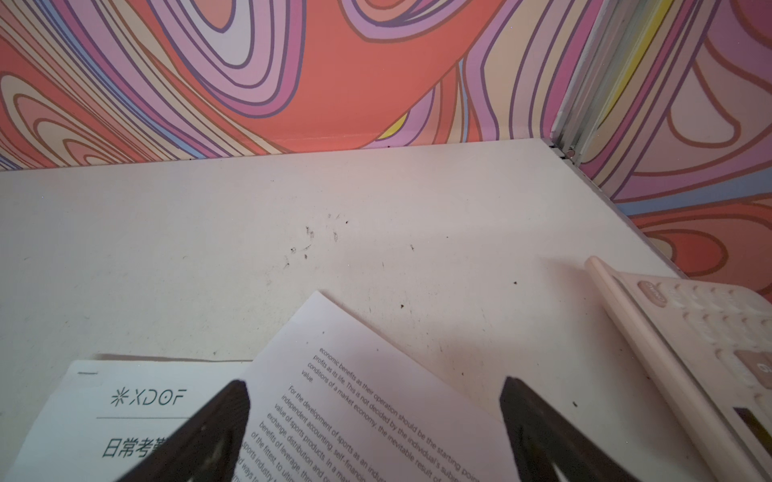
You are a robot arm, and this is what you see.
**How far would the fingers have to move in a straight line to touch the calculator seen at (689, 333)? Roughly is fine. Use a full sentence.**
Measured from the fingertips, the calculator seen at (689, 333) is 19 centimeters away.

